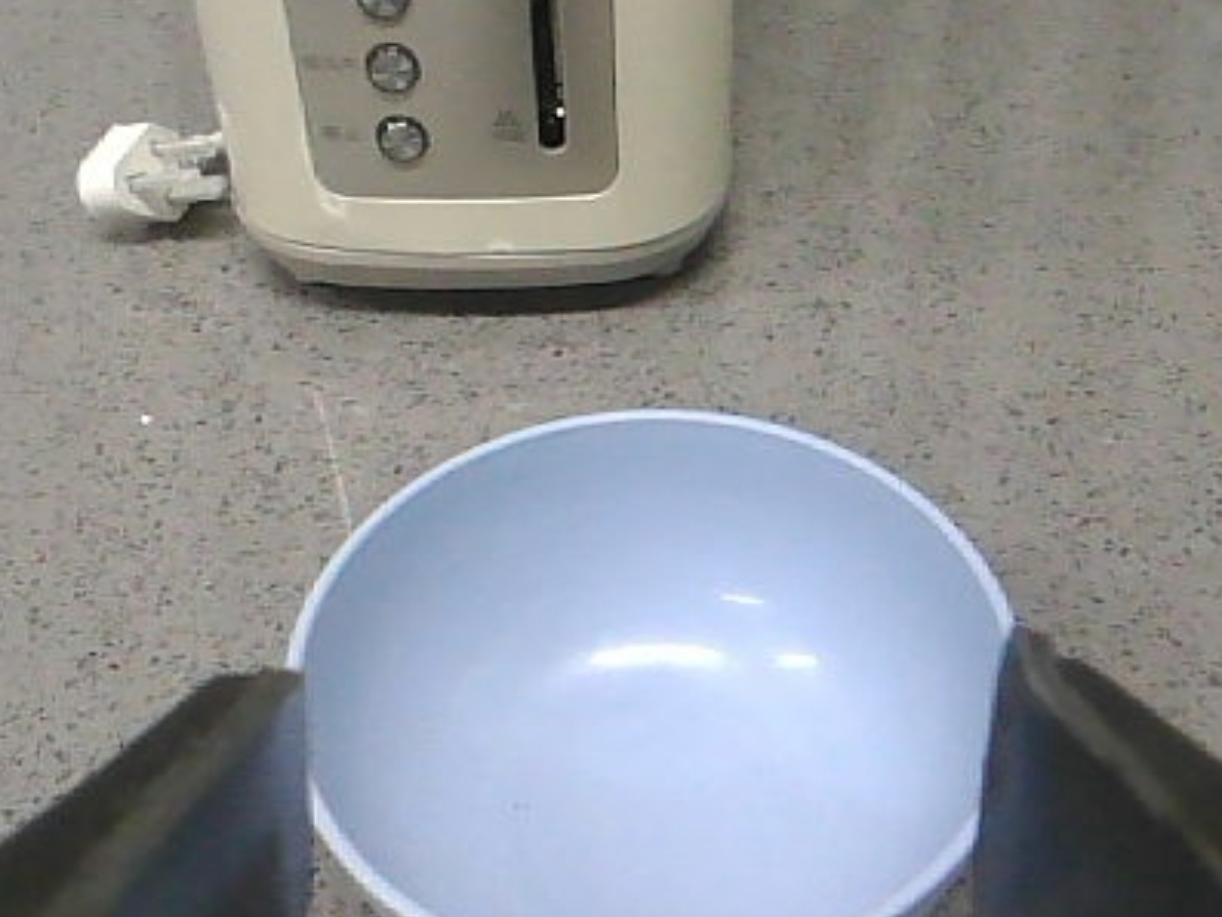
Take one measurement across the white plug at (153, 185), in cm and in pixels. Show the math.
Physical size ≈ 3.0 cm
Endpoints: (153, 124), (153, 220)
Apparent size = 220 - 124 = 96 px
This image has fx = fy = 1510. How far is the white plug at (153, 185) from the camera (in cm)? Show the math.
Distance from the camera = focal length * physical size / apparent size = 1510 * 3.0 / 96 = 47.2 cm
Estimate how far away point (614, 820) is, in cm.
31.2
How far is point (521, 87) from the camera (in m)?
0.395
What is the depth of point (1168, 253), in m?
0.467
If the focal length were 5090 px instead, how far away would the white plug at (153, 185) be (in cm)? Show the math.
Distance from the camera = focal length * physical size / apparent size = 5090 * 3.0 / 96 = 159.1 cm
